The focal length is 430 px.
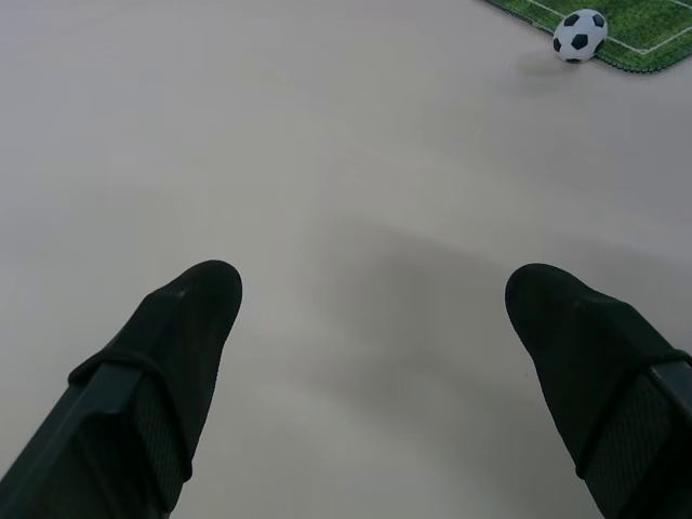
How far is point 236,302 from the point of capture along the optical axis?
10.0 cm

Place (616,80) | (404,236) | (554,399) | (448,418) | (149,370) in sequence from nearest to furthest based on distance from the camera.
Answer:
(149,370), (554,399), (448,418), (404,236), (616,80)

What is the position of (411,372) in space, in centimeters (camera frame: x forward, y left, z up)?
(12.4, -1.9, -3.2)

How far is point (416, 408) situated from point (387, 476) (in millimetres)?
19

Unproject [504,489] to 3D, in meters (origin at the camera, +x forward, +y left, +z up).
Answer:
(0.089, -0.033, -0.048)

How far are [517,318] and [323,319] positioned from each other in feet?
0.202

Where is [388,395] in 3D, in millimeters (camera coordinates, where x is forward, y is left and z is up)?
(121, -12, -38)

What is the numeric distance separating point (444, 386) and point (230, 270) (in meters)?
0.066

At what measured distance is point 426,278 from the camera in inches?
5.54

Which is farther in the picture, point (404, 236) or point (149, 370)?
point (404, 236)

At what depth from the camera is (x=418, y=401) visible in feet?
0.385

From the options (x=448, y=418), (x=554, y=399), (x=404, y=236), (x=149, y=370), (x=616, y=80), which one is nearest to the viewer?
(x=149, y=370)

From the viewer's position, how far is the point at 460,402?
0.112 m

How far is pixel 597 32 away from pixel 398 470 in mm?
217

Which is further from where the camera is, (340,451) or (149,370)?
(340,451)

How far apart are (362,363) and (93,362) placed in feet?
0.260

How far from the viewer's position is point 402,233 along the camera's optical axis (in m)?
0.156

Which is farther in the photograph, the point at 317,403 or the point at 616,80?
the point at 616,80

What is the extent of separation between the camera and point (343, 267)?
151mm

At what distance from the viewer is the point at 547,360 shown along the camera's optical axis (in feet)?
0.285

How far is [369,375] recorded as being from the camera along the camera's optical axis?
0.125m

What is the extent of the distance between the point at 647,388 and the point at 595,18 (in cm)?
21.1

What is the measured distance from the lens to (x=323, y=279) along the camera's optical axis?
0.148 metres
